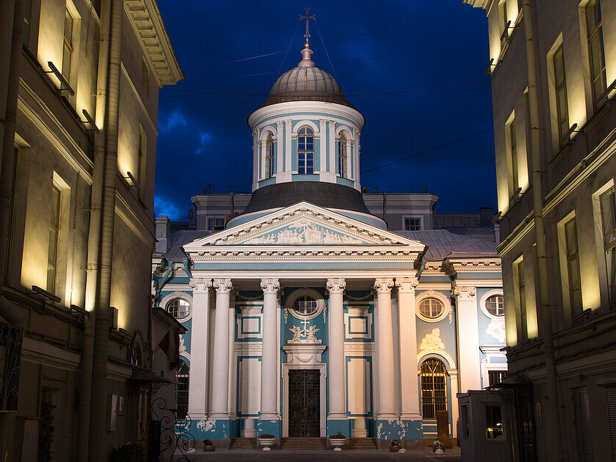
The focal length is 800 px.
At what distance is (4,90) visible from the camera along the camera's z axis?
10534 millimetres

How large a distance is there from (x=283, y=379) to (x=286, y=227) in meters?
8.24

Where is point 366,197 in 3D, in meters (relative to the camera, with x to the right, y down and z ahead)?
(4.49, -2.61, 61.02)

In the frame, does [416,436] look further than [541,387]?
Yes

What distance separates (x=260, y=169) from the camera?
49338mm

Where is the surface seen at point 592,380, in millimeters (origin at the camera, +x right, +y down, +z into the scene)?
(5477, 2879, 15345)

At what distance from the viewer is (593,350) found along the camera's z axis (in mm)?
14939

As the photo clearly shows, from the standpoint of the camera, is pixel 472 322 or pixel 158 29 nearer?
pixel 158 29

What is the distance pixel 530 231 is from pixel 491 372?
78.9ft

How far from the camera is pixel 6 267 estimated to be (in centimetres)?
1201

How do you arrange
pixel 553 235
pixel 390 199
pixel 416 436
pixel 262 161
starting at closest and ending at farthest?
pixel 553 235 < pixel 416 436 < pixel 262 161 < pixel 390 199

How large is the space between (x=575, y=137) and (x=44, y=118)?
10.4 m

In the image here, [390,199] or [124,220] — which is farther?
[390,199]

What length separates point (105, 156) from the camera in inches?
646

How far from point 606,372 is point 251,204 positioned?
34.9 meters

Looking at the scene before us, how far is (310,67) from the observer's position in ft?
168

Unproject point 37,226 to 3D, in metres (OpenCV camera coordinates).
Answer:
(-4.56, -0.08, 13.41)

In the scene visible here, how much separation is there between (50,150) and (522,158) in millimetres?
12532

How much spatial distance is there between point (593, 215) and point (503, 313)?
28502 mm

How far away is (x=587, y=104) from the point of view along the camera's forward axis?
1573cm

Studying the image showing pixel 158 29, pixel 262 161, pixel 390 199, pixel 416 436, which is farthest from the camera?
pixel 390 199

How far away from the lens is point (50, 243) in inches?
569

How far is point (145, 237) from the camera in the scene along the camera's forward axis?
73.6ft
